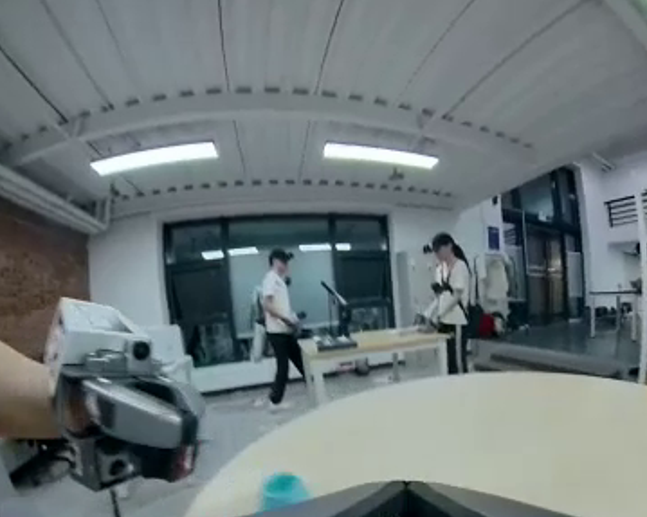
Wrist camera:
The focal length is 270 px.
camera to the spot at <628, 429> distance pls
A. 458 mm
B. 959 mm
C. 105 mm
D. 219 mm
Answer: D
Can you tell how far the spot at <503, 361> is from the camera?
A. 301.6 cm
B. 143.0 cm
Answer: A
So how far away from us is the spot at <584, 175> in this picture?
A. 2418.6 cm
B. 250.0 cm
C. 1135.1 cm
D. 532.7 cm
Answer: D
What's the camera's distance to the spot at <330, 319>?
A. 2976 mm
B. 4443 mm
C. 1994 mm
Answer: B
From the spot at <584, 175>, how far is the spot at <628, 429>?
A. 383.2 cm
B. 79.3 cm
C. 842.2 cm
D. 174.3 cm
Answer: C
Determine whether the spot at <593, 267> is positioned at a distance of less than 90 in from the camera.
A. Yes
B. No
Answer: B
